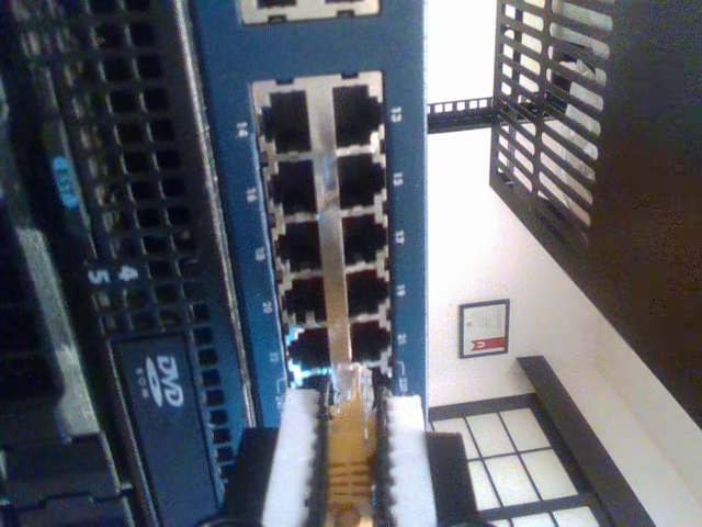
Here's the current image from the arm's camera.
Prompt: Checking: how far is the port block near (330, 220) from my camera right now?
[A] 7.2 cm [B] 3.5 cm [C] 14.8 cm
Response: [C]

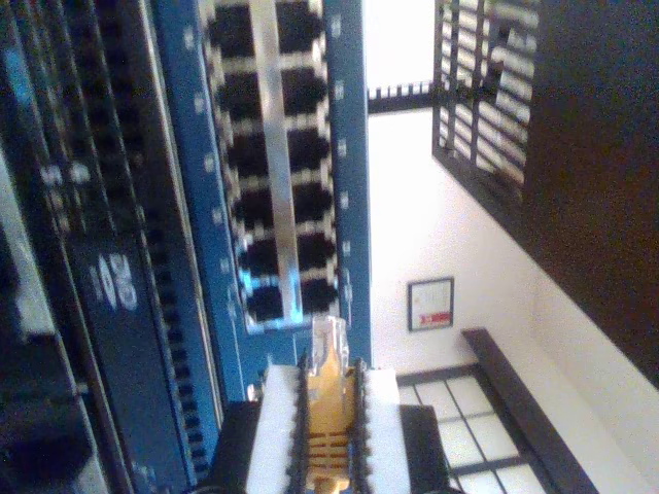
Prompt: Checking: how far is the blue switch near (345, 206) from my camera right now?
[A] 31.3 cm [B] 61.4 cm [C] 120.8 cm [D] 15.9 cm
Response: [D]

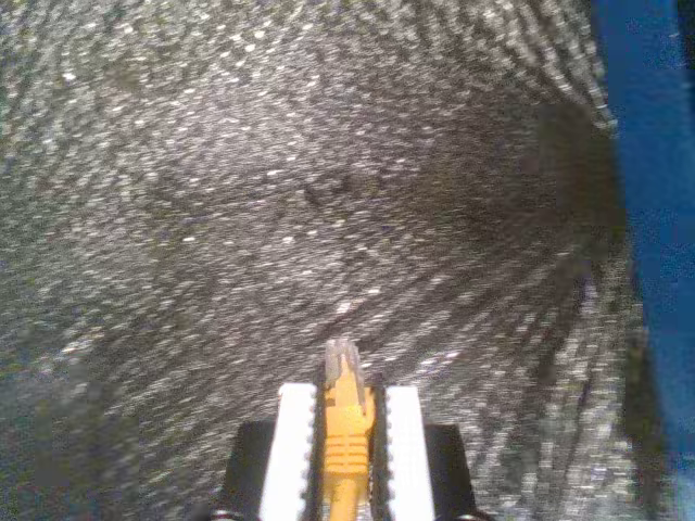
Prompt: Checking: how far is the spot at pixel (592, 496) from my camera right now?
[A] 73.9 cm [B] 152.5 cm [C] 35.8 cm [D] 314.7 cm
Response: [C]

